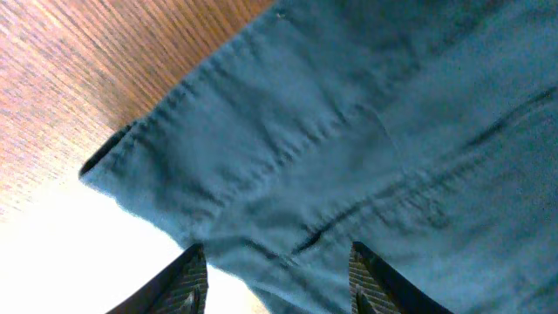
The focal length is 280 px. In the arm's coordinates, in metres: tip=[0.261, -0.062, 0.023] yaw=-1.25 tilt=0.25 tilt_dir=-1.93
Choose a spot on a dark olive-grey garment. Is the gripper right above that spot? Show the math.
Dark olive-grey garment: pixel (359, 126)
Spot straight below the gripper: (263, 193)
Gap right in the image ~ 0.040 m
Gap up in the image ~ 0.027 m
Image right, in the arm's axes = (cos(yaw), sin(yaw)) = (cos(-1.25), sin(-1.25)) = (0.315, -0.949)
Image up, in the arm's axes = (-sin(yaw), cos(yaw)) = (0.949, 0.315)
Move = gap right * image right + gap up * image up = 0.040 * (0.315, -0.949) + 0.027 * (0.949, 0.315) = (0.038, -0.029) m
Goal = tip + move = (0.261, -0.062) + (0.038, -0.029) = (0.299, -0.091) m
Distance to move = sqrt(0.038**2 + (-0.029)**2) = 0.048 m
Lined up (within 0.02 m)? 0.048 >= 0.02, so no
